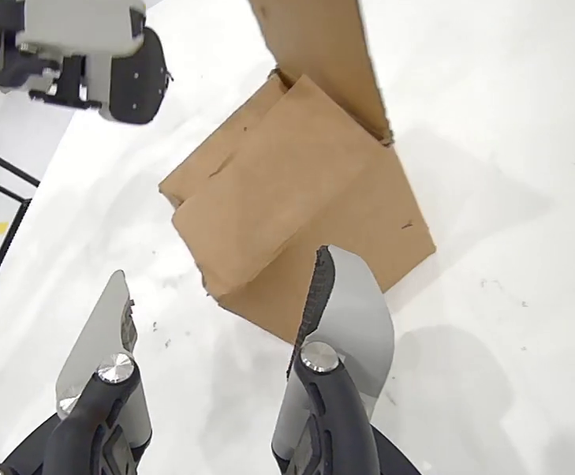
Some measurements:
Q1. Measure the straight-line distance from the spot at (191, 39) to the spot at (127, 89).
(A) 104.2 cm
(B) 23.0 cm
(C) 10.8 cm
(D) 48.9 cm
A1. B

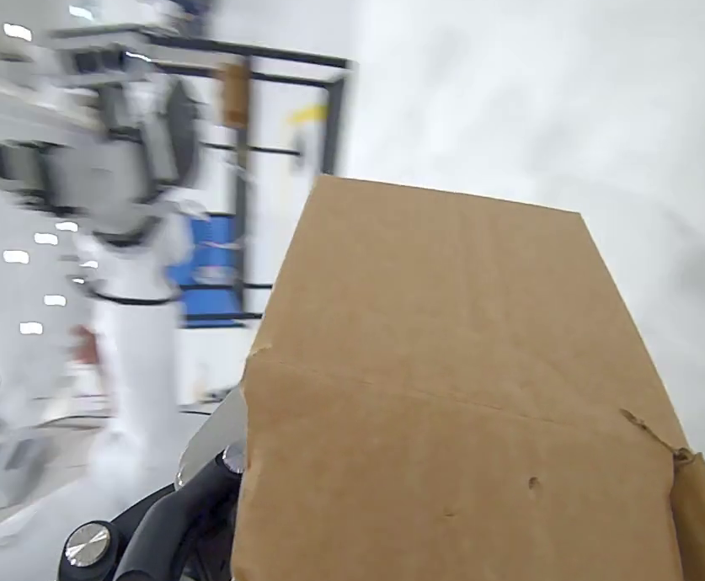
Q2. Measure the straight-line distance from the spot at (402, 461) to the spot at (84, 158).
(A) 10.9 cm
(B) 17.8 cm
(C) 29.0 cm
(D) 47.3 cm
A2. C

